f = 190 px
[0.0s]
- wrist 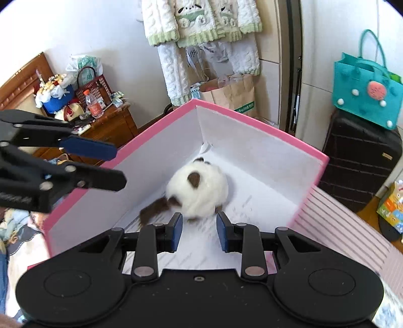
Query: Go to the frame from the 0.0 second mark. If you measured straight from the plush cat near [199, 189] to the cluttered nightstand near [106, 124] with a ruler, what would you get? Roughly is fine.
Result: 90cm
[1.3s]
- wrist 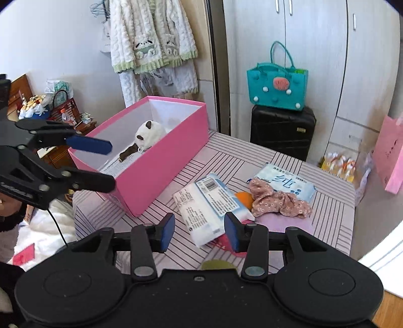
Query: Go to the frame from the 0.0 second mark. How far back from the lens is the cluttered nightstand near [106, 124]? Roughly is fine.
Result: 91cm
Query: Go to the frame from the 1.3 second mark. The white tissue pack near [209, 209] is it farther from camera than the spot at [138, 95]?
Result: no
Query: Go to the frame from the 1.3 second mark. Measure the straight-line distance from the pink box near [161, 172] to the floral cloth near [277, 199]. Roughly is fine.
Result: 22cm
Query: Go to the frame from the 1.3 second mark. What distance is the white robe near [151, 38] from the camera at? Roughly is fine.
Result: 85cm
